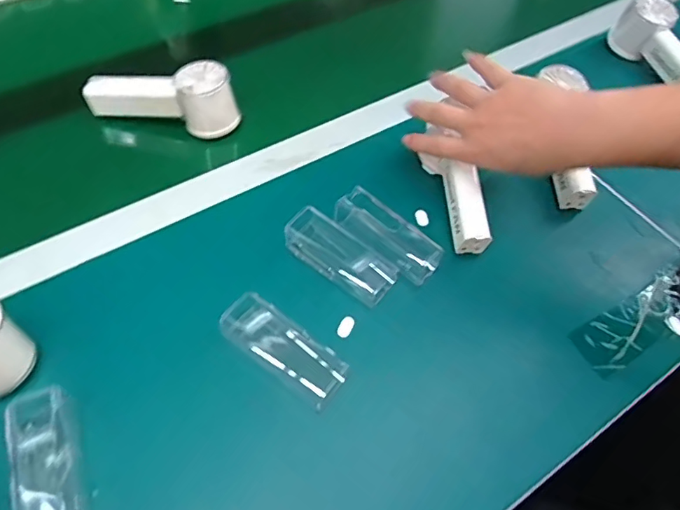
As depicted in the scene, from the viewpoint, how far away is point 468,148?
17.25 inches

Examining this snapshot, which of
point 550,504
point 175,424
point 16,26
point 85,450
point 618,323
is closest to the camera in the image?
point 85,450

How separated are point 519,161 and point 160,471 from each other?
0.373 m

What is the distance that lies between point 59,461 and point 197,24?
770mm

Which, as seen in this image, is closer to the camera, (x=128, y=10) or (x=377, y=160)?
(x=377, y=160)

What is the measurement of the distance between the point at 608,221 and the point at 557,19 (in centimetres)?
56.5

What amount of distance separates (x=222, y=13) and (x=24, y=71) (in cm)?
33.7

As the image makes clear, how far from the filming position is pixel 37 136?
0.543 meters

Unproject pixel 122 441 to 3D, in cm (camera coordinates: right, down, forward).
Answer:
(-16.1, 13.8, 37.9)

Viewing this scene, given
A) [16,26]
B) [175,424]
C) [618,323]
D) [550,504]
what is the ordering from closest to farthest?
[175,424] → [618,323] → [550,504] → [16,26]

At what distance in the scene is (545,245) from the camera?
52.3 cm

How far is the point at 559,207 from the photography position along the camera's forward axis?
1.694ft

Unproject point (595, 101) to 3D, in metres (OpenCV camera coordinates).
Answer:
(0.182, -0.109, 0.363)

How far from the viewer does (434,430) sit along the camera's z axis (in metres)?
0.454

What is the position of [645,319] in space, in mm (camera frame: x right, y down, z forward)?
(269, 57, 449)

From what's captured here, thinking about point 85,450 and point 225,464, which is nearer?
point 85,450

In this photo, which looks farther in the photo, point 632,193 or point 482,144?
point 632,193

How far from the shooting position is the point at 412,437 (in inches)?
17.78

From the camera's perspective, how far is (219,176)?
51.6 cm

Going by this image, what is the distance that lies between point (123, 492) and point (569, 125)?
41.9cm

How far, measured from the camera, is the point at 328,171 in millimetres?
515

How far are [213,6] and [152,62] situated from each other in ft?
0.501

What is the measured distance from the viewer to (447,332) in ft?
1.645
